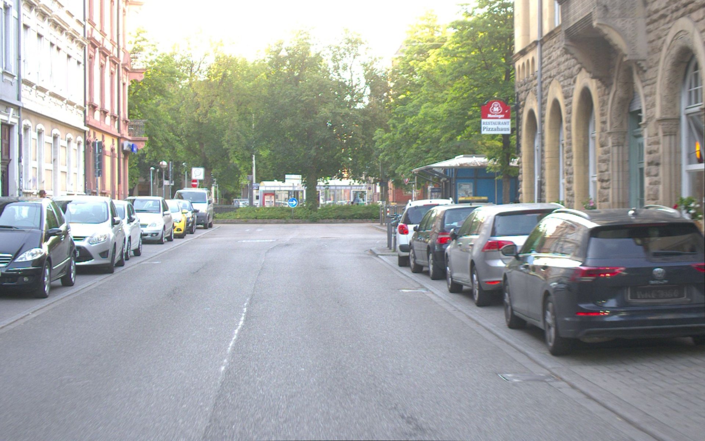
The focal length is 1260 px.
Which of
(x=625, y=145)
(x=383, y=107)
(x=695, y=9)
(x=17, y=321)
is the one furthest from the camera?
(x=383, y=107)

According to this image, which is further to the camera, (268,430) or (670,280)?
(670,280)

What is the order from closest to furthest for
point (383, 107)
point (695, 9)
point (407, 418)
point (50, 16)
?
1. point (407, 418)
2. point (695, 9)
3. point (50, 16)
4. point (383, 107)

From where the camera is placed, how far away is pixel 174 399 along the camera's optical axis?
1000 cm

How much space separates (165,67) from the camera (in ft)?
234

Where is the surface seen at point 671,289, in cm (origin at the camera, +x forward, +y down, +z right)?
(1177, 68, 300)

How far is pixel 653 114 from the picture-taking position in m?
22.4

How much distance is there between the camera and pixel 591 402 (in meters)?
10.3

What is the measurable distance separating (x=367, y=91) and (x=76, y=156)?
32927 mm

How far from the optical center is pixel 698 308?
38.6ft

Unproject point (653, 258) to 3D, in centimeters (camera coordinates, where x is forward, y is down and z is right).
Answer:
(1187, 40, 286)

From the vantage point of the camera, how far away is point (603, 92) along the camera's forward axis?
26.2m

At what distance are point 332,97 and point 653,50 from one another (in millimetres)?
56923

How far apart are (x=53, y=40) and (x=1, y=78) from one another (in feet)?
28.1

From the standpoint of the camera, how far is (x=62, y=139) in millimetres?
45545

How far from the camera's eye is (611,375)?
11.5 m

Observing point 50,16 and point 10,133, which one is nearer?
point 10,133

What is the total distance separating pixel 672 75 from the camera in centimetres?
2144

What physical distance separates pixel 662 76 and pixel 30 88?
24.0 metres

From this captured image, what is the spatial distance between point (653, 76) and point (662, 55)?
0.62m

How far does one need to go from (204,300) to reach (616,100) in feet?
32.7

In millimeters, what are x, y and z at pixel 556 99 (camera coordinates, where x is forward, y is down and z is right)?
(31429, -2889, 5152)

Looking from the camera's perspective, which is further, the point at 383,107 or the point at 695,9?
the point at 383,107
